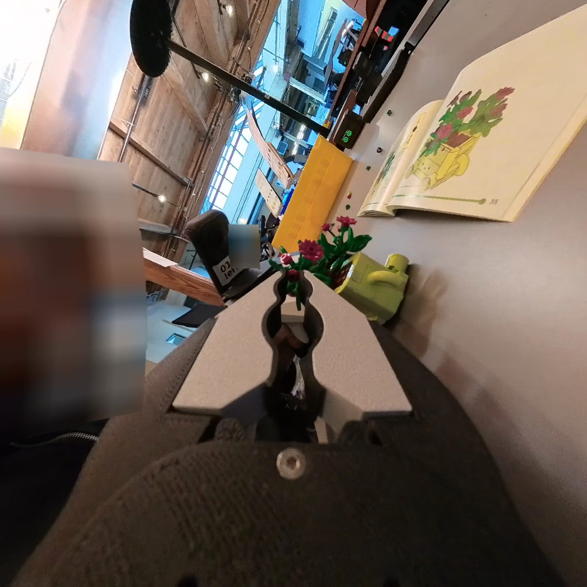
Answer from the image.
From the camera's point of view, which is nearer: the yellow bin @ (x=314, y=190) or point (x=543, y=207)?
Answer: Point (x=543, y=207).
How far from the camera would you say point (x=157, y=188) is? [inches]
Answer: Approximately 197 in.
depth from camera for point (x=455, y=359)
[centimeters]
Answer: Approximately 12 cm.
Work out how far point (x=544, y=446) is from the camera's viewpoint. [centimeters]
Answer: Approximately 7 cm.
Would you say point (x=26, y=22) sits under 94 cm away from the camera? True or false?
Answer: False.
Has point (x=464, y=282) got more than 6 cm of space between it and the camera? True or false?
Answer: True.
